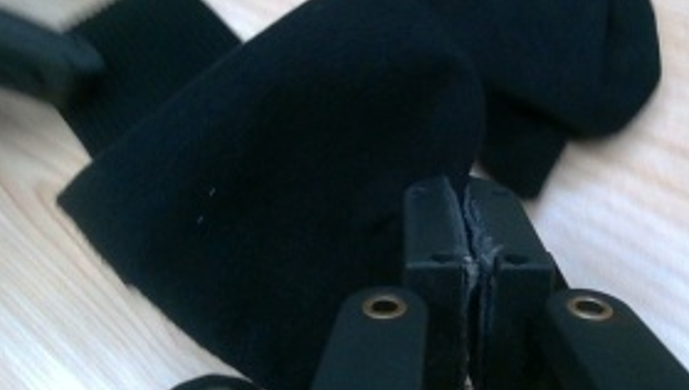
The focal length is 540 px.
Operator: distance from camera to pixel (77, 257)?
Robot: Approximately 18.9 centimetres
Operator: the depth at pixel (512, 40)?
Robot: Approximately 17.9 centimetres
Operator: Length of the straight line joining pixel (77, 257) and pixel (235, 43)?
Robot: Approximately 10.1 centimetres
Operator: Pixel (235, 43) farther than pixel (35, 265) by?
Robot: Approximately 3.4 centimetres
